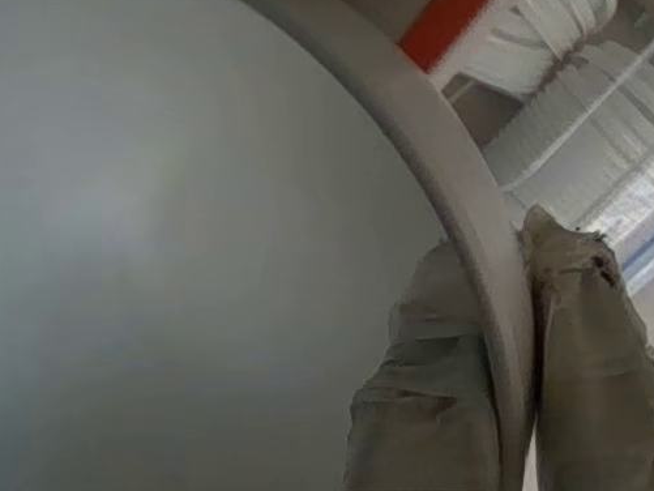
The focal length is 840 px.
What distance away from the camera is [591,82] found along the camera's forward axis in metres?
0.34

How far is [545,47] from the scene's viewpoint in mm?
339

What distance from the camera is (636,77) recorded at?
0.33m

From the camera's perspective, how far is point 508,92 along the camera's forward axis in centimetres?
35.7

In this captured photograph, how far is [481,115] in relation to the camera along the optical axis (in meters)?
0.37
